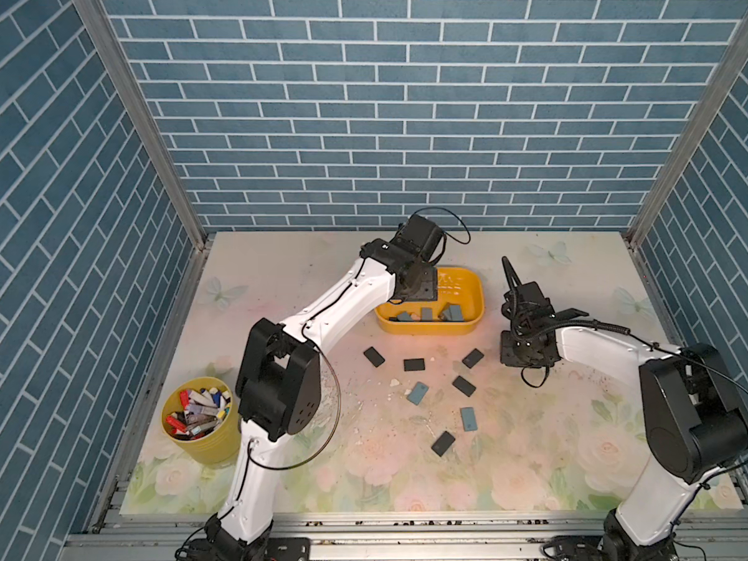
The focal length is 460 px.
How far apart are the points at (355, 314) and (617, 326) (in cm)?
35.3
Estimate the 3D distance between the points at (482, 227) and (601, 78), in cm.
46.1
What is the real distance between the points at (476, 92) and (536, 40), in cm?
14.6
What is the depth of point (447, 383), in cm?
96.4
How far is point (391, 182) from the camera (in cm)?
113.9
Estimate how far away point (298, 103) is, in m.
0.973
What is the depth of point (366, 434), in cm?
89.5
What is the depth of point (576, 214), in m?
1.223
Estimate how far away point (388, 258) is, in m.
0.676
